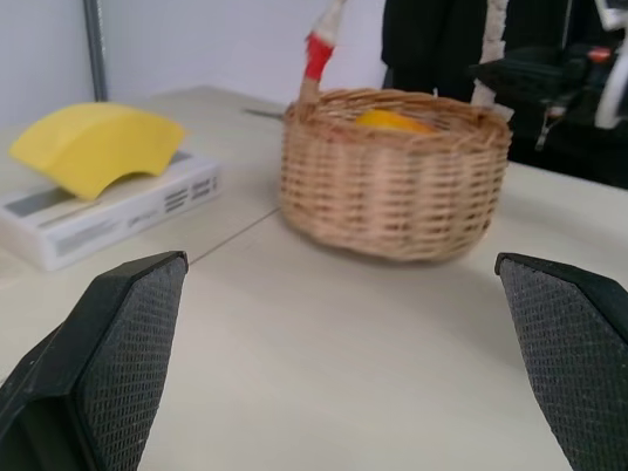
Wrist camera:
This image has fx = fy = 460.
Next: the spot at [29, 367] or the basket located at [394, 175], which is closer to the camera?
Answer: spot at [29, 367]
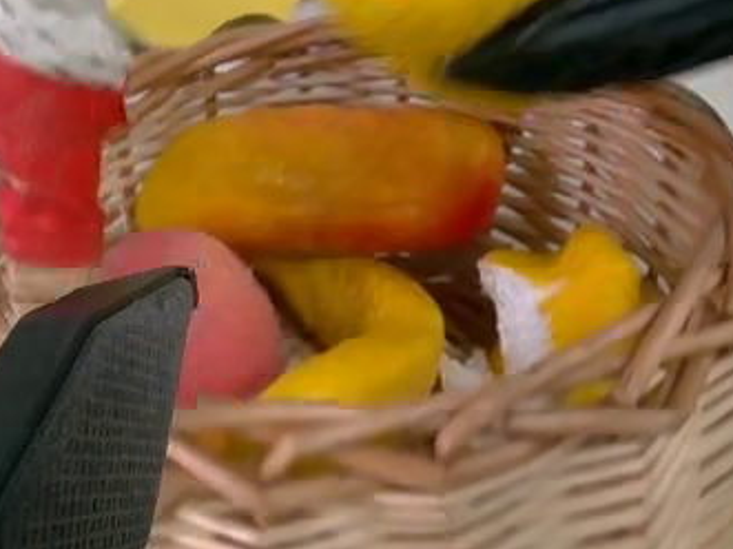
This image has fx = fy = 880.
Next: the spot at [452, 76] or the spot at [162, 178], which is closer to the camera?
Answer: spot at [452, 76]
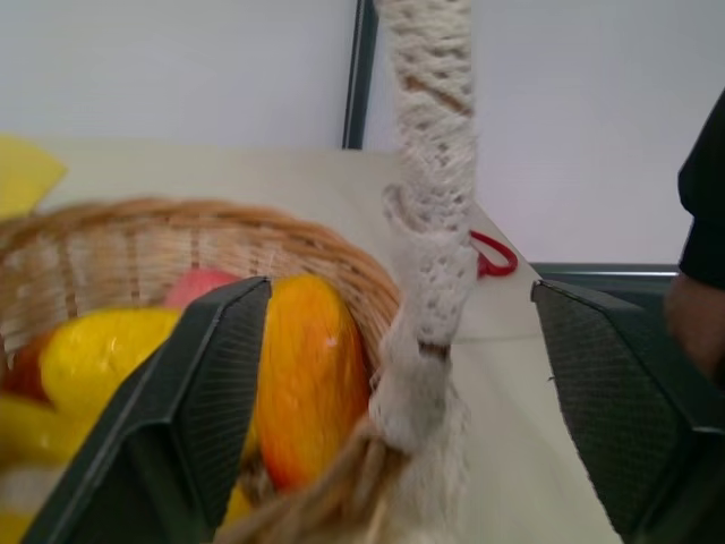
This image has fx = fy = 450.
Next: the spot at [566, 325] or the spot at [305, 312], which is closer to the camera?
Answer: spot at [566, 325]
